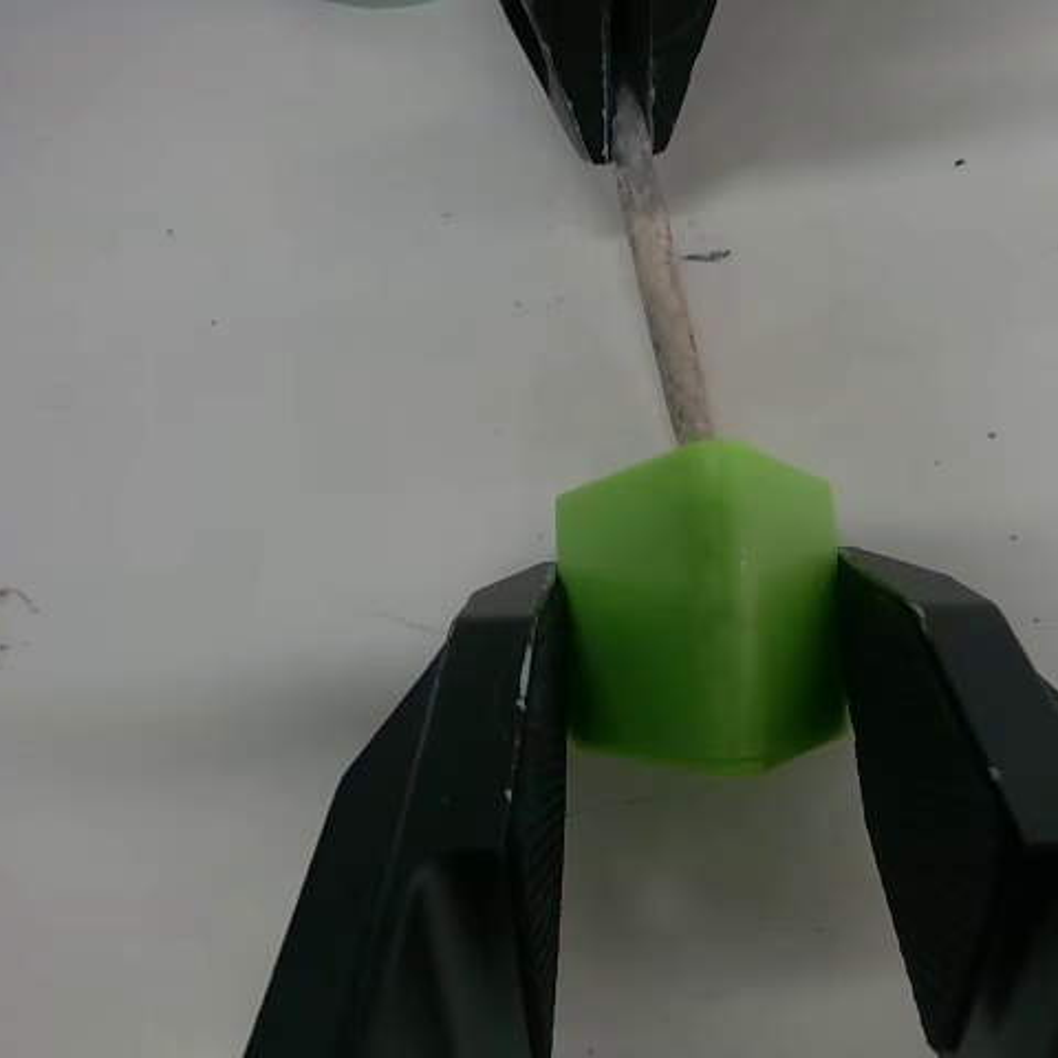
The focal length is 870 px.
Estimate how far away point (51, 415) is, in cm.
10.7
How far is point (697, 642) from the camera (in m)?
0.08
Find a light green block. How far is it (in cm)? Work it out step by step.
Location: (695, 594)
Opposite edges: (691, 445), (712, 772)
Apparent span = √((712 − 691)² + (772 − 445)²) = 328 px
Real span ≈ 3.0 cm
Depth = focal length × real span / apparent span = 870 × 3.0 / 328 = 8.0 cm
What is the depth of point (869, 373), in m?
0.10
